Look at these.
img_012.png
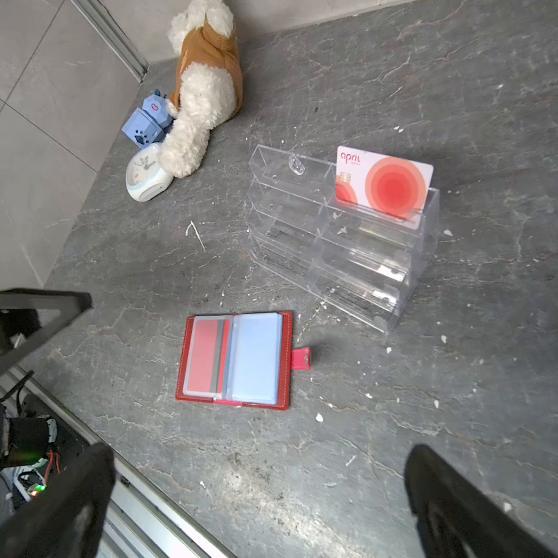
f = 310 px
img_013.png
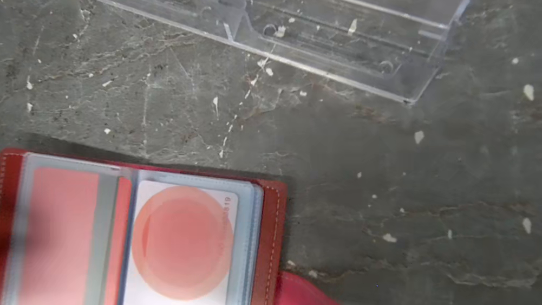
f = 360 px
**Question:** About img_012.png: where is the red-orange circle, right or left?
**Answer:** right

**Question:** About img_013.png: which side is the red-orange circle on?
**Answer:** left

